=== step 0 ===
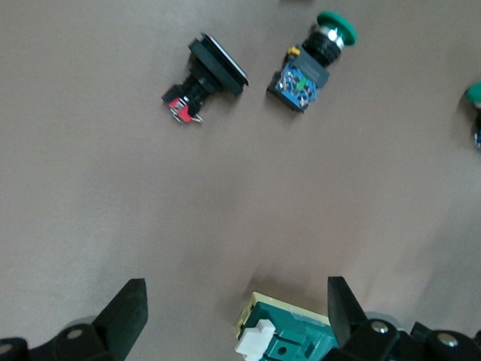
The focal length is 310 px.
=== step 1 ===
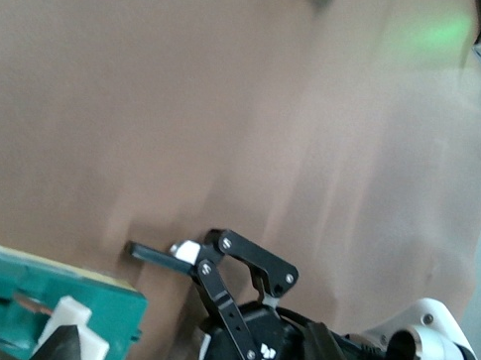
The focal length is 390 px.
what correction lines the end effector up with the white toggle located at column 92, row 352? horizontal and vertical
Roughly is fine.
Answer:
Left: 40 mm, down: 5 mm
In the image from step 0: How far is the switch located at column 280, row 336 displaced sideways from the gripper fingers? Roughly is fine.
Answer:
Right: 32 mm
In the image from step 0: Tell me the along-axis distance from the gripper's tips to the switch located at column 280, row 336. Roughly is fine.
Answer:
98 mm
